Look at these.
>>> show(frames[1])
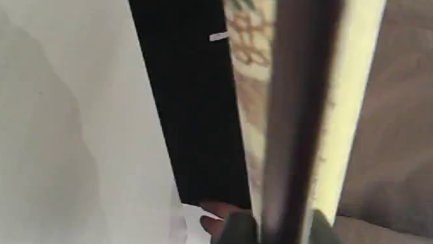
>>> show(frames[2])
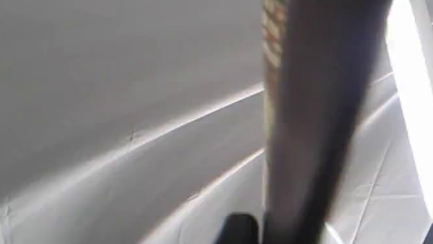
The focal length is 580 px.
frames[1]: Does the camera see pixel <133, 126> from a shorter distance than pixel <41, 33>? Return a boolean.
false

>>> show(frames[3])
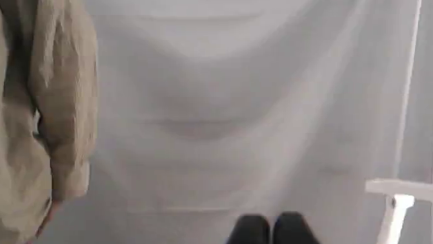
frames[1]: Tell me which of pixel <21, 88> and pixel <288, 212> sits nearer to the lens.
pixel <288, 212>

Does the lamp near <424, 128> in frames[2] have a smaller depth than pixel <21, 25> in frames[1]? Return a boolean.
true

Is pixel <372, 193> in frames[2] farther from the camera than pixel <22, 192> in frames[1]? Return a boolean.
true

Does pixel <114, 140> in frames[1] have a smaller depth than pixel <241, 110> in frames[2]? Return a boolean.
true

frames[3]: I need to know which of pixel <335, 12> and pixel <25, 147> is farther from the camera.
pixel <335, 12>

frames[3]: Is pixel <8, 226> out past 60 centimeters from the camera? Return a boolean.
true

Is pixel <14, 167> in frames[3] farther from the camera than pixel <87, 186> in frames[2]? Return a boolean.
false

